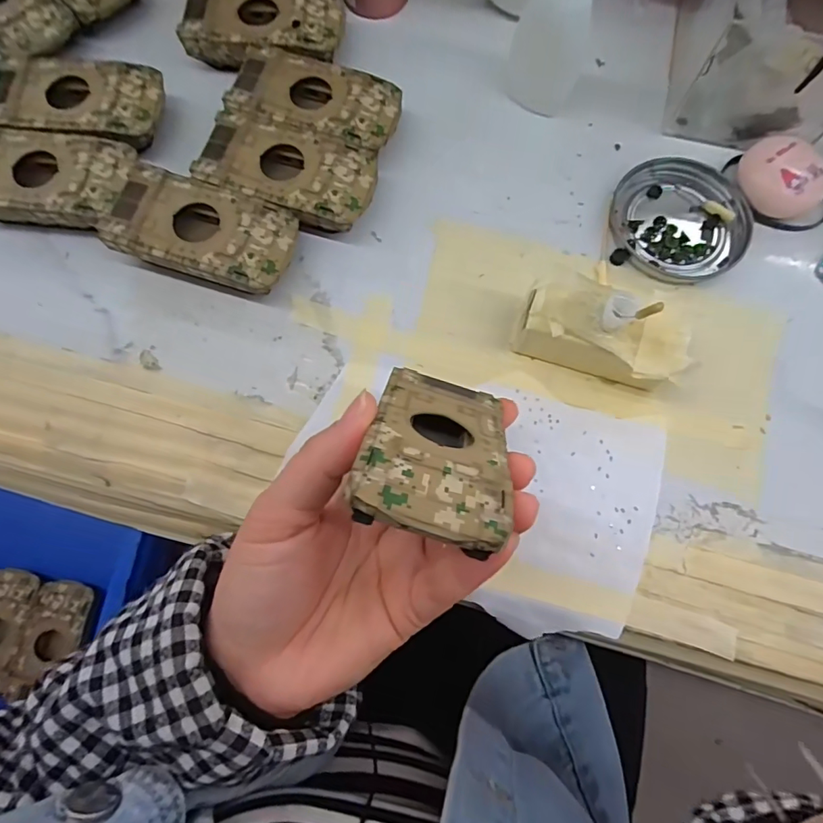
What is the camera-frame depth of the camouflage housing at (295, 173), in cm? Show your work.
Opposite edges: (207, 140), (372, 199)
Real size across the line of sight: about 10.0 cm
Size in pixels = sqrt((372 - 207)^2 + (199 - 140)^2) = 175 px
Focal length: about 500 px
Distance from the camera = focal length * real size / size in pixels = 500 * 10.0 / 175 = 28.6 cm
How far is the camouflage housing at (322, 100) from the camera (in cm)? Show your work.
Opposite edges: (237, 74), (399, 120)
Real size across the line of sight: about 10.0 cm
Size in pixels = sqrt((399 - 237)^2 + (120 - 74)^2) = 168 px
Distance from the camera = focal length * real size / size in pixels = 500 * 10.0 / 168 = 29.8 cm
